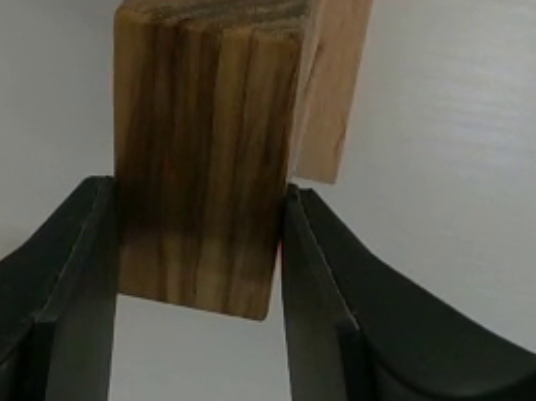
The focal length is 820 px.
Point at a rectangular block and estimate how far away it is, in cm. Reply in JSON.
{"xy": [207, 25], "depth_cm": 12.4}
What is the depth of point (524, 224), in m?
0.221
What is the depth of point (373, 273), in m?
0.097
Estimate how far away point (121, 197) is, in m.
0.143
